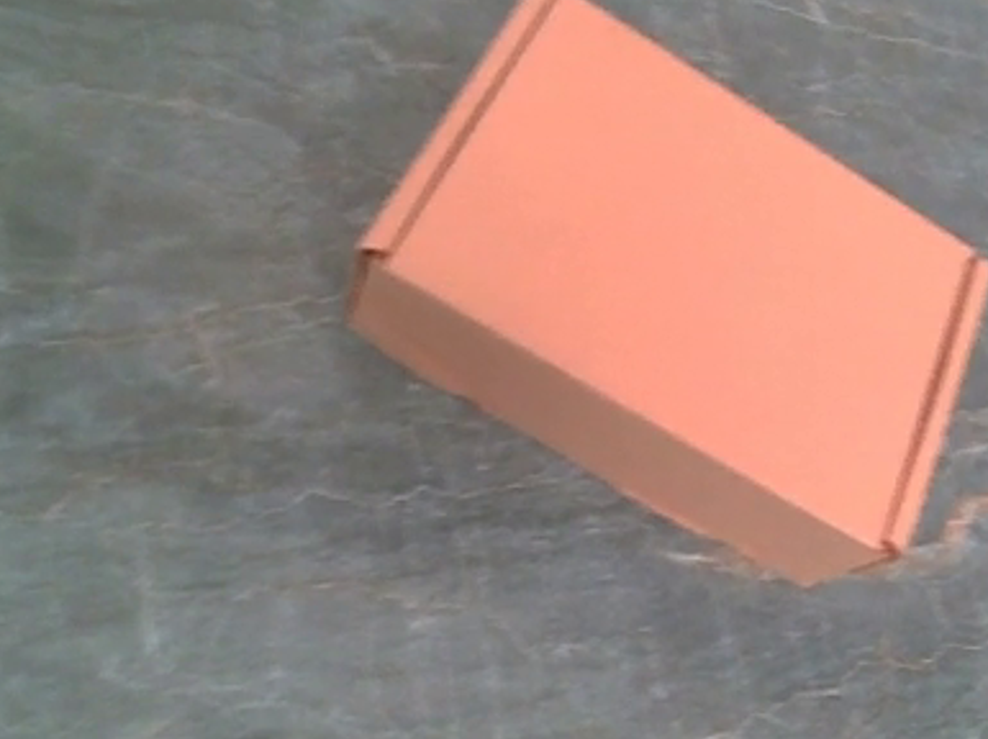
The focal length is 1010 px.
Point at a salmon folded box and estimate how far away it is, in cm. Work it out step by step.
Pixel: (676, 386)
Opposite edges: (430, 141), (936, 463)
Span in pixels = sqrt((936 - 430)^2 + (463 - 141)^2) = 600 px
True span ≈ 15.4 cm
Distance from the camera = focal length * true span / span in pixels = 1010 * 15.4 / 600 = 25.9 cm
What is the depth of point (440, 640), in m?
0.250
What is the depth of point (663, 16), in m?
0.340
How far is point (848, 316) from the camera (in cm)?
27.2
